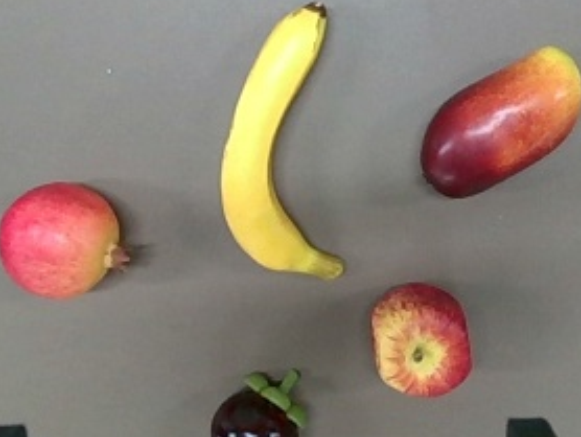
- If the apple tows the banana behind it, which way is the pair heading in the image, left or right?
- Right.
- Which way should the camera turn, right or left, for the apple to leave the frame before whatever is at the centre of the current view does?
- Left.
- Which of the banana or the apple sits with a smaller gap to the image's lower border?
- The apple.
